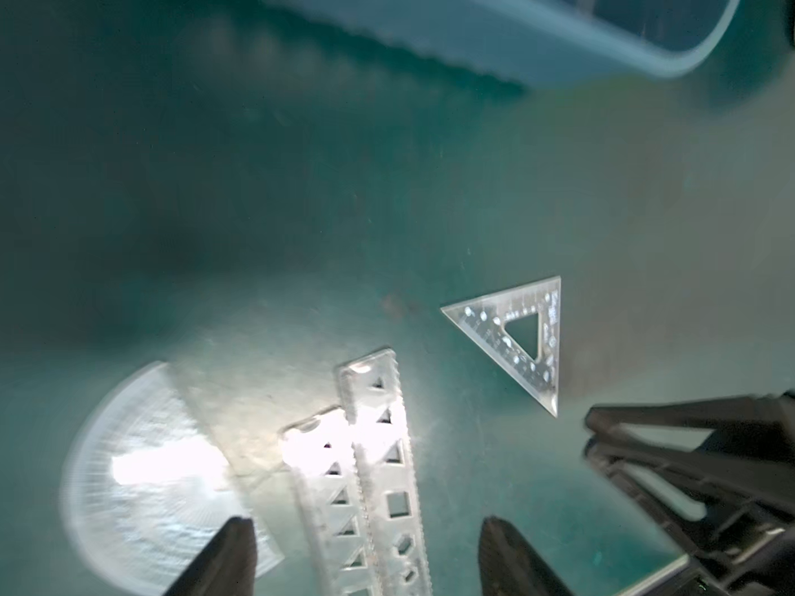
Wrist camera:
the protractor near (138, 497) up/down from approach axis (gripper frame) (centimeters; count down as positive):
3
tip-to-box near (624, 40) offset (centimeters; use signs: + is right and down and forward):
[8, -11, 9]
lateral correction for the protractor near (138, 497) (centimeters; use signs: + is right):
-9
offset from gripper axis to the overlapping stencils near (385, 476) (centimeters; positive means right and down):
[1, 7]
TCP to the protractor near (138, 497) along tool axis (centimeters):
4
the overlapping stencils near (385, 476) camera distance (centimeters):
20
